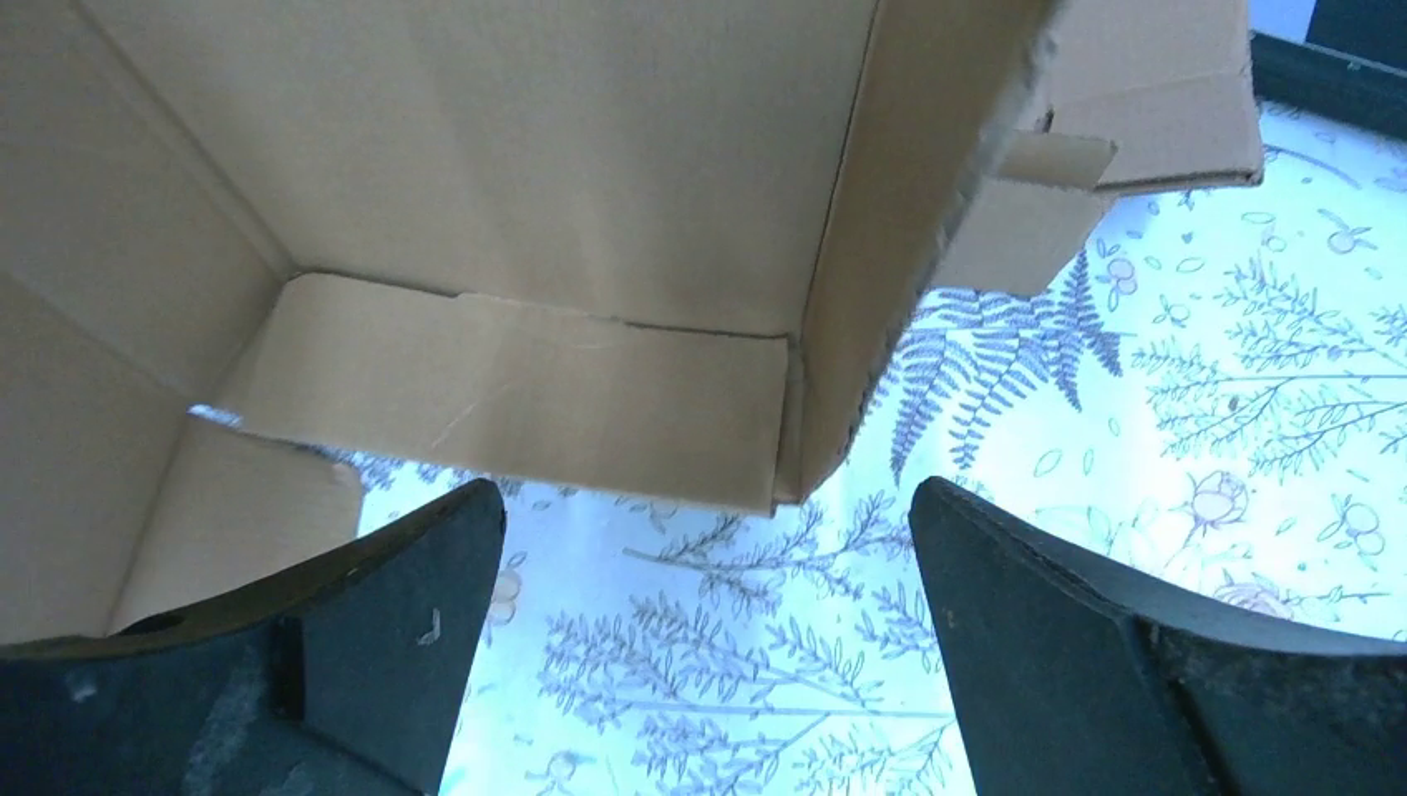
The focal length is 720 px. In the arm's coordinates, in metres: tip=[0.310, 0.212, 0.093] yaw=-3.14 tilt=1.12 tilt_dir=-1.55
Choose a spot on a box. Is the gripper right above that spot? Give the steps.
Box: at (495, 236)
Spot straight below the gripper: (722, 527)
Gap right in the image ≈ -0.066 m
Gap up in the image ≈ 0.084 m
Image right, in the arm's axes = (cos(yaw), sin(yaw)) = (cos(-3.14), sin(-3.14)) = (-1.000, -0.002)
Image up, in the arm's axes = (-sin(yaw), cos(yaw)) = (0.002, -1.000)
Move = gap right × image right + gap up × image up = -0.066 × (-1.000, -0.002) + 0.084 × (0.002, -1.000) = (0.066, -0.084) m
Target = tip + move = (0.310, 0.212) + (0.066, -0.084) = (0.376, 0.128) m
Length of the move = √(0.066² + (-0.084)²) = 0.107 m
Lined up (within 0.02 m)? 0.107 ≥ 0.02, so no
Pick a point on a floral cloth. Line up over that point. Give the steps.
Floral cloth: at (1165, 405)
Spot straight below the gripper: (722, 527)
Gap right in the image ≈ 0.150 m
Gap up in the image ≈ 0.039 m
Image right, in the arm's axes = (cos(yaw), sin(yaw)) = (cos(-3.14), sin(-3.14)) = (-1.000, -0.002)
Image up, in the arm's axes = (-sin(yaw), cos(yaw)) = (0.002, -1.000)
Move = gap right × image right + gap up × image up = 0.150 × (-1.000, -0.002) + 0.039 × (0.002, -1.000) = (-0.150, -0.039) m
Target = tip + move = (0.310, 0.212) + (-0.150, -0.039) = (0.160, 0.173) m
Length of the move = √((-0.150)² + (-0.039)²) = 0.155 m
Already lined up (within 0.02 m)? 0.155 ≥ 0.02, so no
